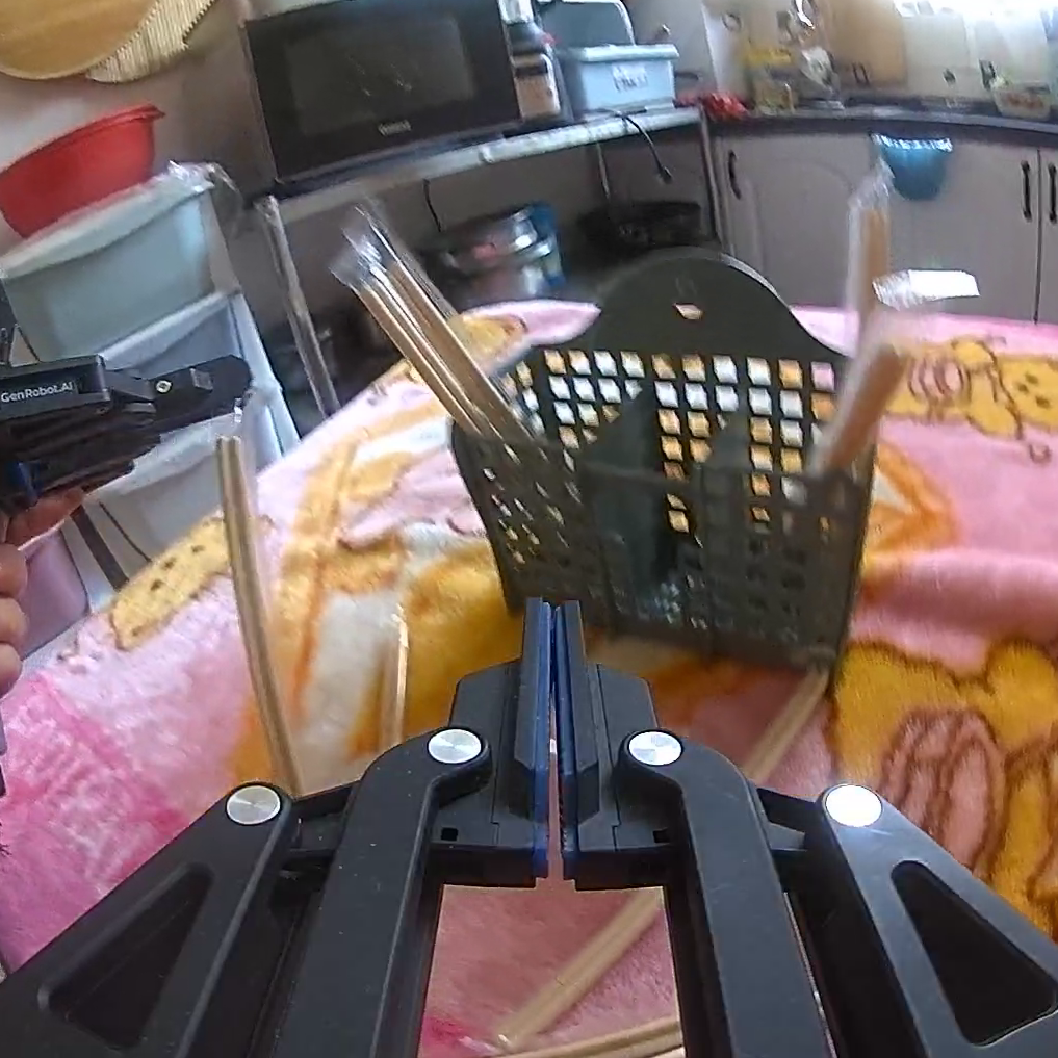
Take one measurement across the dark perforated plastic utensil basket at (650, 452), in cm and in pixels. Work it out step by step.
True span ≈ 17.5 cm
Opposite edges: (627, 633), (713, 252)
Span in the image = √((713 - 627)² + (633 - 252)²) = 391 px
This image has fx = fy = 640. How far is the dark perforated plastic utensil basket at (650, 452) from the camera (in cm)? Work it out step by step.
Depth = focal length · true span / span in the image = 640 · 17.5 / 391 = 28.6 cm
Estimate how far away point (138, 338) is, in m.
0.683
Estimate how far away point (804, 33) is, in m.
1.331
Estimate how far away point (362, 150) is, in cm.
80.4
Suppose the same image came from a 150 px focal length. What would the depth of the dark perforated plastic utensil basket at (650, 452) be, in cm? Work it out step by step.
Depth = focal length · true span / span in the image = 150 · 17.5 / 391 = 6.7 cm
